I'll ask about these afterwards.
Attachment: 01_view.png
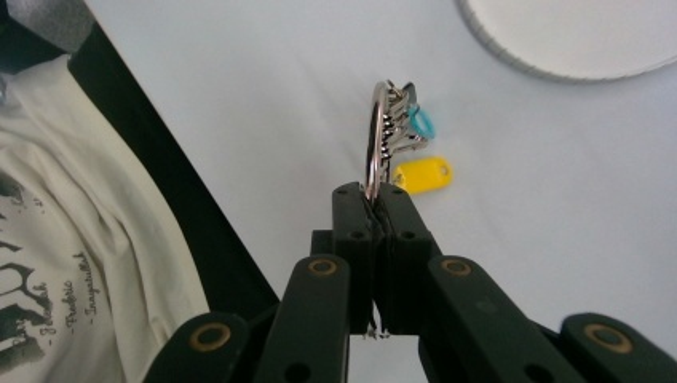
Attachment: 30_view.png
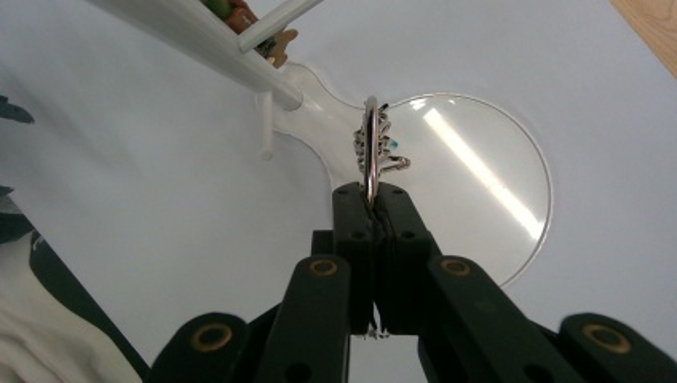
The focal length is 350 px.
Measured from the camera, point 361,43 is 28.1 centimeters away.
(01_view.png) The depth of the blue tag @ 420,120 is 23.9 centimeters.
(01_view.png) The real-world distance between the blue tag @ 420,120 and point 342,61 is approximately 7.0 centimeters.
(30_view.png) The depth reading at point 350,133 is 28.3 centimeters.
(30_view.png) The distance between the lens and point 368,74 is 28.2 centimeters.
